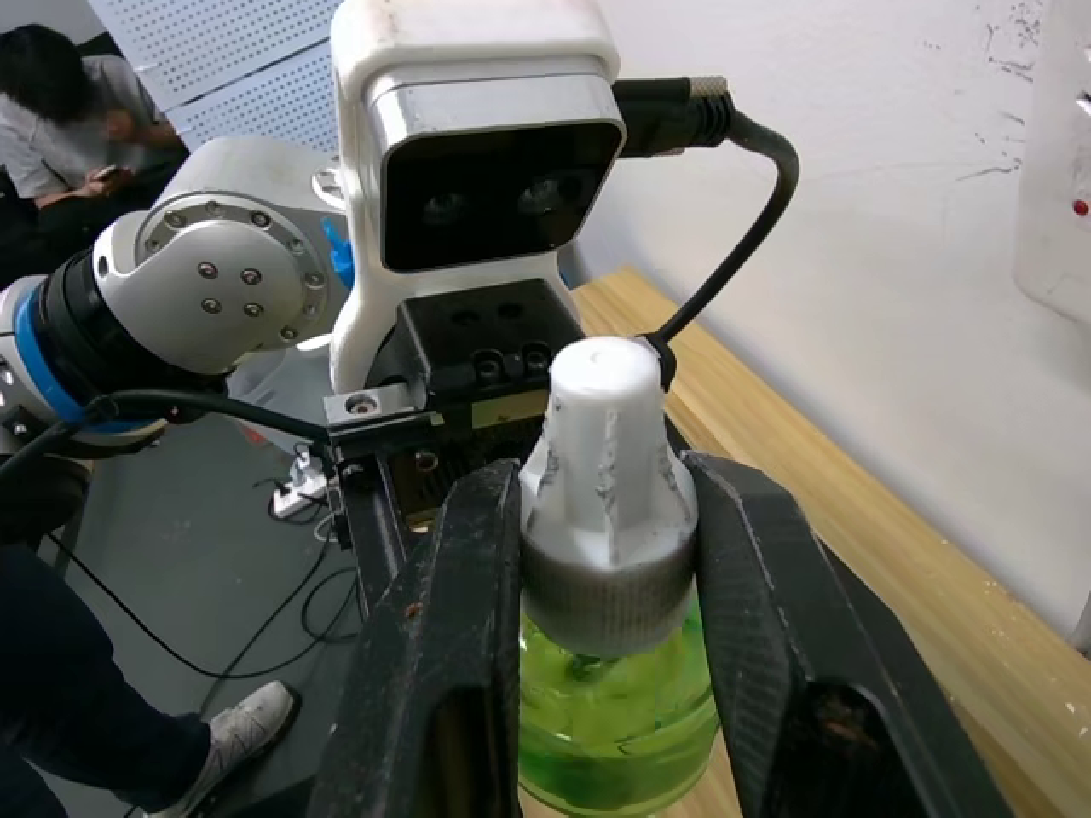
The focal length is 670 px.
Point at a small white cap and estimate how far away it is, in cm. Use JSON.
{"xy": [607, 493], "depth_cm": 8.2}
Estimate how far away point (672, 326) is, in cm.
21.5
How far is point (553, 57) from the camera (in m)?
0.108
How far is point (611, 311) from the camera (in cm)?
63.4
